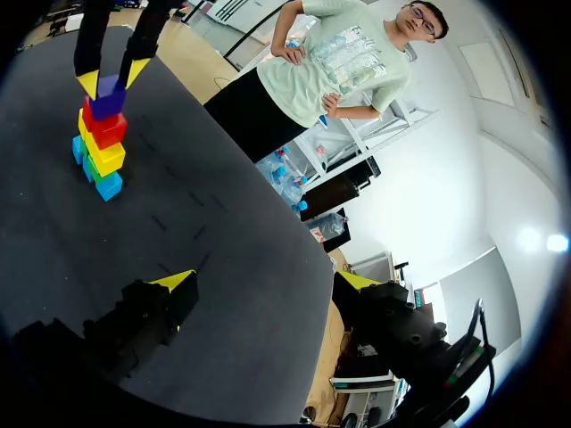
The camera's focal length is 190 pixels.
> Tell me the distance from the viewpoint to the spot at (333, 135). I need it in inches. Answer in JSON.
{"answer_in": 67}
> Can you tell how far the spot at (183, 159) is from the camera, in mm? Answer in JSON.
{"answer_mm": 318}
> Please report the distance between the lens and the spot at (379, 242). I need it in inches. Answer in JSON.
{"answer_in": 83}
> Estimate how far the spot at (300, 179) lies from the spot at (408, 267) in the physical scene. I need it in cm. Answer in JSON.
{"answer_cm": 211}
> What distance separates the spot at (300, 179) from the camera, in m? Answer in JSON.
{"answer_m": 1.41}
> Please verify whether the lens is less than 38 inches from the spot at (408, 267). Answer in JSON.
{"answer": false}
